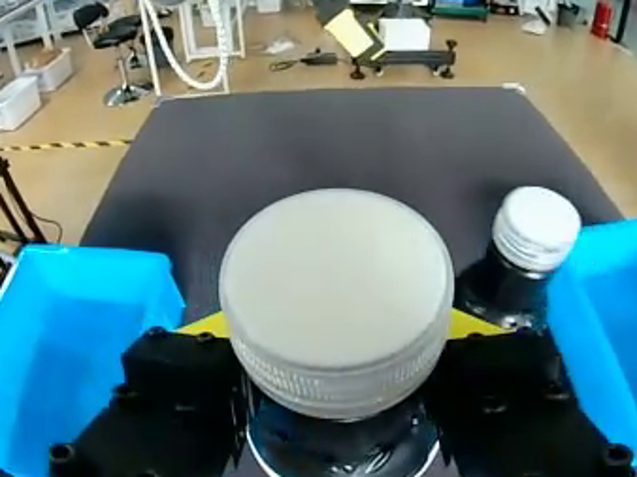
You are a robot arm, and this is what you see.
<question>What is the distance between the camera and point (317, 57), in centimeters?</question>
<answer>Estimated at 259.9 cm.</answer>
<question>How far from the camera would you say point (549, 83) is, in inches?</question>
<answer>The camera is 90.3 in from point (549, 83).</answer>
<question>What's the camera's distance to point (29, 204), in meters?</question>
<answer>The depth is 1.570 m.</answer>
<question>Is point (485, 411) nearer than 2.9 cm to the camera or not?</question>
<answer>No.</answer>
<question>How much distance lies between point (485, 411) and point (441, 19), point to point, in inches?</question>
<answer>Approximately 155.8 in.</answer>
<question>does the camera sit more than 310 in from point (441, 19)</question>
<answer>No.</answer>
